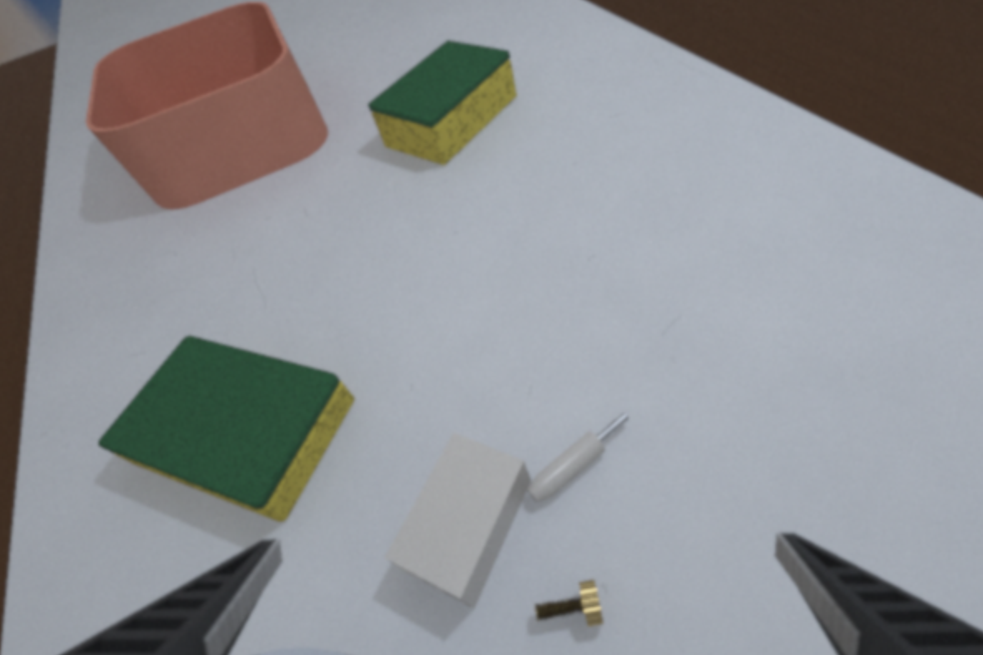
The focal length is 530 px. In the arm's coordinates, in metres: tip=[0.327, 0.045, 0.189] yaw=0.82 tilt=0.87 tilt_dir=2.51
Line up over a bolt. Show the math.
Bolt: pixel (574, 605)
Going straight down, the gripper lands at: (570, 626)
Offset right in the picture: about 0.003 m
Offset up in the picture: about 0.006 m
Picture right, in the arm's axes = (cos(yaw), sin(yaw)) = (cos(0.82), sin(0.82)) = (0.682, 0.731)
Picture up, in the arm's axes = (-sin(yaw), cos(yaw)) = (-0.731, 0.682)
Move = offset right * picture right + offset up * picture up = 0.003 * (0.682, 0.731) + 0.006 * (-0.731, 0.682) = (-0.002, 0.006) m
Goal = tip + move = (0.327, 0.045) + (-0.002, 0.006) = (0.325, 0.051) m
Length of the move = sqrt((-0.002)^2 + 0.006^2) = 0.006 m
Lined up to begin with (within 0.02 m)? 0.006 < 0.02, so yes
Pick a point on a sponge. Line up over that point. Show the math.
Sponge: pixel (232, 424)
Going straight down, the gripper lands at: (570, 626)
Offset right in the picture: about -0.146 m
Offset up in the picture: about 0.081 m
Picture right, in the arm's axes = (cos(yaw), sin(yaw)) = (cos(0.82), sin(0.82)) = (0.682, 0.731)
Picture up, in the arm's axes = (-sin(yaw), cos(yaw)) = (-0.731, 0.682)
Move = offset right * picture right + offset up * picture up = -0.146 * (0.682, 0.731) + 0.081 * (-0.731, 0.682) = (-0.159, -0.051) m
Goal = tip + move = (0.327, 0.045) + (-0.159, -0.051) = (0.168, -0.006) m
Length of the move = sqrt((-0.159)^2 + (-0.051)^2) = 0.167 m
Lined up to begin with (within 0.02 m)? 0.167 >= 0.02, so no
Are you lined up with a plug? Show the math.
Plug: pixel (573, 461)
Going straight down, the gripper lands at: (570, 626)
Offset right in the picture: about 0.006 m
Offset up in the picture: about 0.058 m
Picture right, in the arm's axes = (cos(yaw), sin(yaw)) = (cos(0.82), sin(0.82)) = (0.682, 0.731)
Picture up, in the arm's axes = (-sin(yaw), cos(yaw)) = (-0.731, 0.682)
Move = offset right * picture right + offset up * picture up = 0.006 * (0.682, 0.731) + 0.058 * (-0.731, 0.682) = (-0.038, 0.044) m
Goal = tip + move = (0.327, 0.045) + (-0.038, 0.044) = (0.289, 0.089) m
Length of the move = sqrt((-0.038)^2 + 0.044^2) = 0.058 m
Lined up (within 0.02 m)? 0.058 >= 0.02, so no
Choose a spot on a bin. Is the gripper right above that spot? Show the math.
Bin: pixel (215, 123)
Going straight down, the gripper lands at: (570, 626)
Offset right in the picture: about -0.222 m
Offset up in the picture: about 0.302 m
Picture right, in the arm's axes = (cos(yaw), sin(yaw)) = (cos(0.82), sin(0.82)) = (0.682, 0.731)
Picture up, in the arm's axes = (-sin(yaw), cos(yaw)) = (-0.731, 0.682)
Move = offset right * picture right + offset up * picture up = -0.222 * (0.682, 0.731) + 0.302 * (-0.731, 0.682) = (-0.372, 0.044) m
Goal = tip + move = (0.327, 0.045) + (-0.372, 0.044) = (-0.045, 0.089) m
Length of the move = sqrt((-0.372)^2 + 0.044^2) = 0.375 m
Lined up (within 0.02 m)? 0.375 >= 0.02, so no
